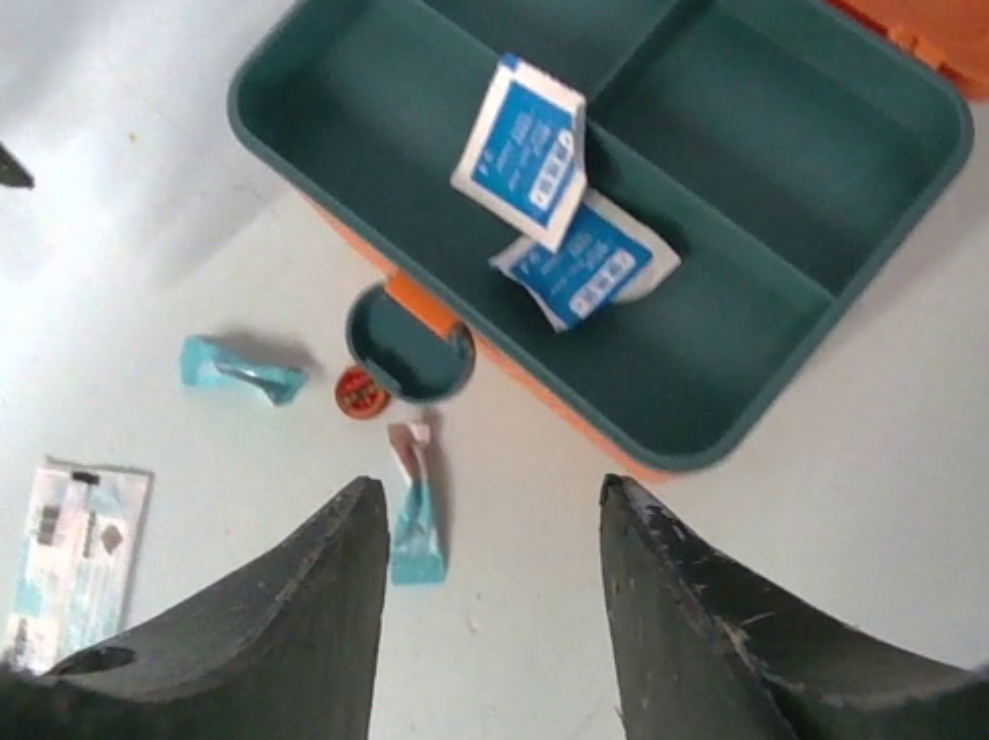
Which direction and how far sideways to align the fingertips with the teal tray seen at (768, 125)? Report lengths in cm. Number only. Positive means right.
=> 9.6
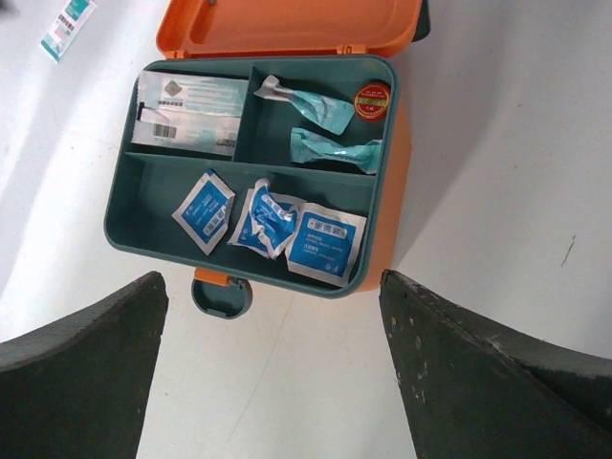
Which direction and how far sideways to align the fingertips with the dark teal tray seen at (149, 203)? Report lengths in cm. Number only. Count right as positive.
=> -10.5
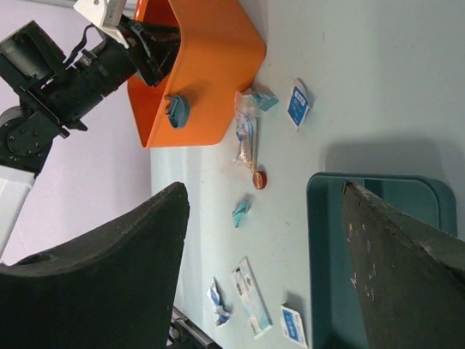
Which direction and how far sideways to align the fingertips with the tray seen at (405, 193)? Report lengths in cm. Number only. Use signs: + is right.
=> 12.6
